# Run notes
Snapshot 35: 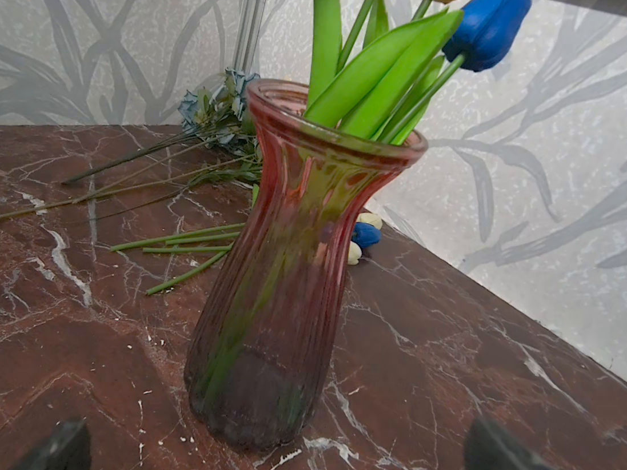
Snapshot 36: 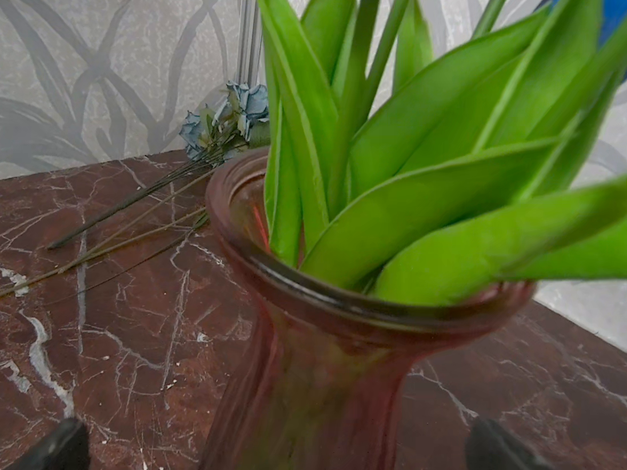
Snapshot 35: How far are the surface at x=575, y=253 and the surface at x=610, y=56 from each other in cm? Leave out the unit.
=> 23.2
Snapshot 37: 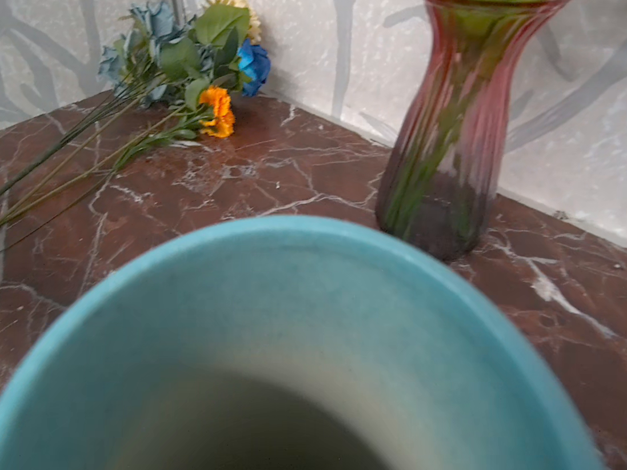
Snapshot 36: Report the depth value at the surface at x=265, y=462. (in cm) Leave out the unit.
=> 14.5
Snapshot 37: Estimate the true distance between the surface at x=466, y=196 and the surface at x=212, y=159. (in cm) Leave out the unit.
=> 30.7
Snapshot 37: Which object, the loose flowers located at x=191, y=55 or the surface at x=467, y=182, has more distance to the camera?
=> loose flowers located at x=191, y=55
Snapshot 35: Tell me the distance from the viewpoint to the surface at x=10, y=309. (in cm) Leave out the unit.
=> 29.0
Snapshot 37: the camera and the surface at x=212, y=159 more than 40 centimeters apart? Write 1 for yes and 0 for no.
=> 1
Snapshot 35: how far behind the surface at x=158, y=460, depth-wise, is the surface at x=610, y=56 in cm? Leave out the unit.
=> 25.1
